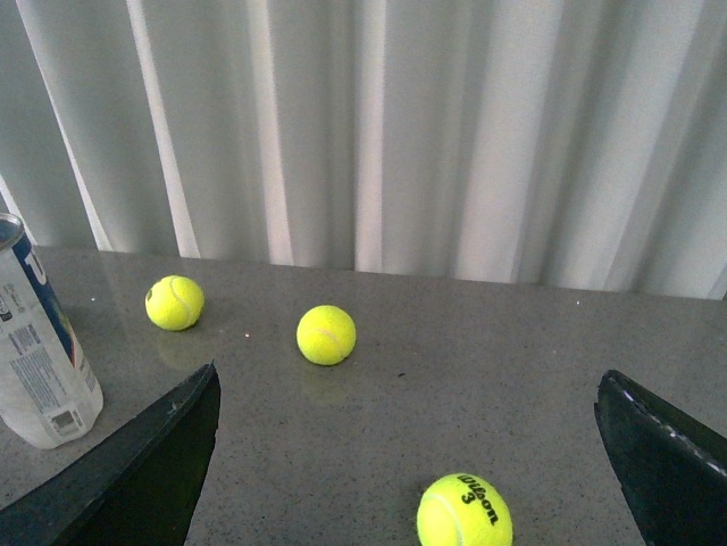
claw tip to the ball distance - 25.3 cm.
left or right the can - Left.
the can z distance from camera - 36.6 cm.
